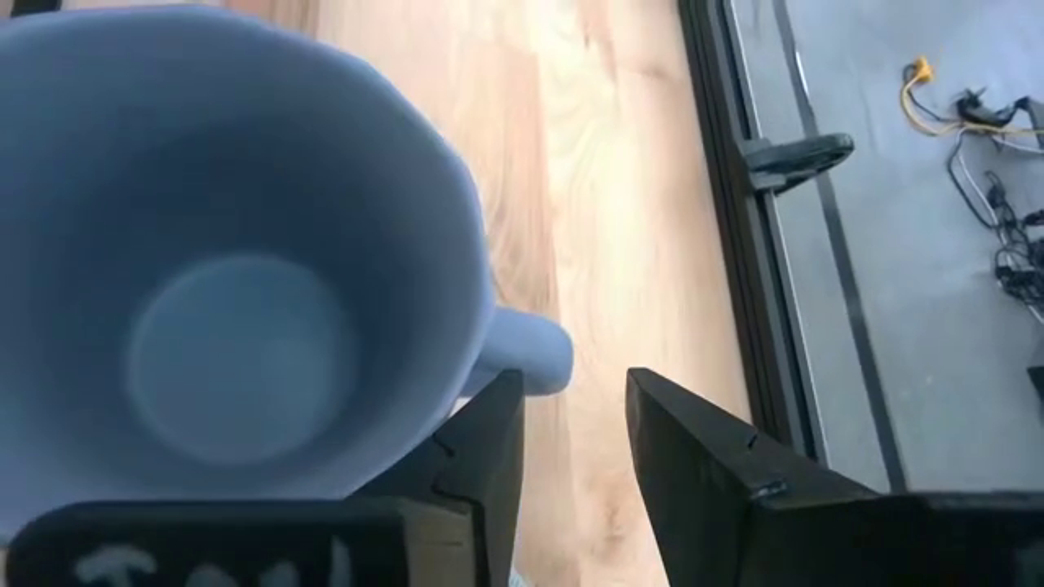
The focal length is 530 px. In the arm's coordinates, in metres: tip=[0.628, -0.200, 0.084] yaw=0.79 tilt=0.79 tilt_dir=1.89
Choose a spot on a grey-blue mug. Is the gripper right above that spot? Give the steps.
Grey-blue mug: pixel (255, 326)
Where the gripper would land: (547, 393)
Error right in the picture ≈ -0.065 m
Error up in the picture ≈ 0.024 m
Picture right, in the arm's axes = (cos(yaw), sin(yaw)) = (cos(0.79), sin(0.79)) = (0.704, 0.710)
Picture up, in the arm's axes = (-sin(yaw), cos(yaw)) = (-0.710, 0.704)
Move = error right * picture right + error up * picture up = -0.065 * (0.704, 0.710) + 0.024 * (-0.710, 0.704) = (-0.063, -0.029) m
New position = tip + move = (0.628, -0.200) + (-0.063, -0.029) = (0.565, -0.229) m
Distance to move = sqrt((-0.063)^2 + (-0.029)^2) = 0.069 m
Lined up (within 0.02 m)? 0.069 >= 0.02, so no
